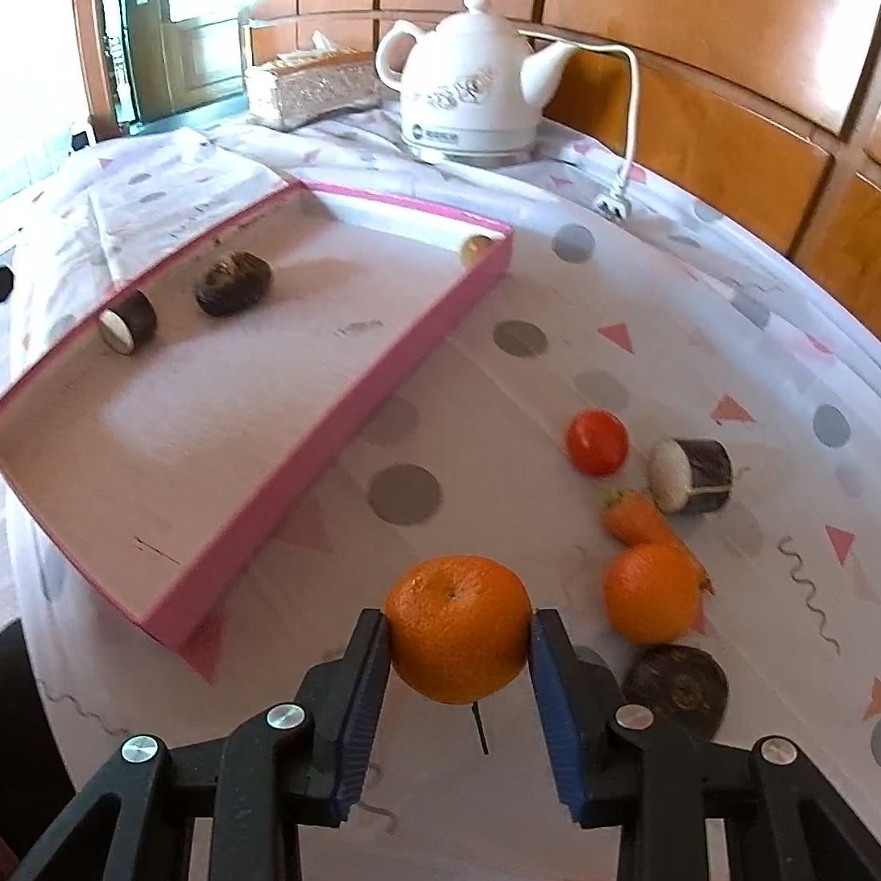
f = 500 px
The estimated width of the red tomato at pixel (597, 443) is 2.9 cm.
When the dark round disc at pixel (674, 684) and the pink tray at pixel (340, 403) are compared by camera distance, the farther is the pink tray.
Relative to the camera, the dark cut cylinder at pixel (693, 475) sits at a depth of 19.3 cm.
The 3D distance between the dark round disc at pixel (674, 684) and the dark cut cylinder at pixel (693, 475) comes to 8.8 cm.
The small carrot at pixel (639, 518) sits 19.5 cm from the camera.
